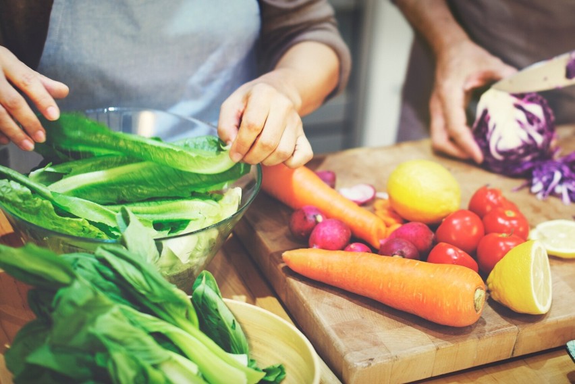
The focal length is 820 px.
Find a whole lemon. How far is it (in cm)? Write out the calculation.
Location: (423, 191)
Endpoints: (387, 180), (460, 201)
Apparent span = sqrt((460 - 387)^2 + (201 - 180)^2) = 76 px
Physical span: about 8.2 cm
Distance from the camera = focal length * physical span / apparent span = 820 * 8.2 / 76 = 88.5 cm
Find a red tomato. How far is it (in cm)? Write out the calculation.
Location: (451, 256)
Endpoints: (431, 251), (476, 263)
Apparent span = sqrt((476 - 431)^2 + (263 - 251)^2) = 47 px
Physical span: about 4.6 cm
Distance from the camera = focal length * physical span / apparent span = 820 * 4.6 / 47 = 80.3 cm
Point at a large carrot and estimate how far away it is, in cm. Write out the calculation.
Location: (397, 282)
Endpoints: (282, 256), (484, 301)
Apparent span = sqrt((484 - 282)^2 + (301 - 256)^2) = 207 px
Physical span: about 19.5 cm
Distance from the camera = focal length * physical span / apparent span = 820 * 19.5 / 207 = 77.2 cm
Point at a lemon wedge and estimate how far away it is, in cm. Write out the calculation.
Location: (523, 279)
Endpoints: (519, 312), (528, 240)
Apparent span = sqrt((528 - 519)^2 + (312 - 240)^2) = 73 px
Physical span: about 6.8 cm
Distance from the camera = focal length * physical span / apparent span = 820 * 6.8 / 73 = 76.4 cm
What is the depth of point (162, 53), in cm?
95.2
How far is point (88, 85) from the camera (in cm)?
92.2
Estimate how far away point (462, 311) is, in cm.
74.1
